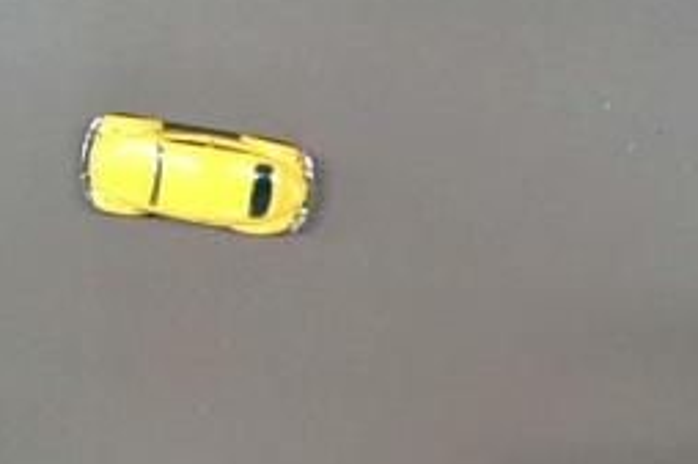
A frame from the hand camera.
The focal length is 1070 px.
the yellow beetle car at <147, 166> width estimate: 4.5 cm
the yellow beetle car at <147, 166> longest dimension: 11.0 cm
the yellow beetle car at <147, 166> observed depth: 50.0 cm
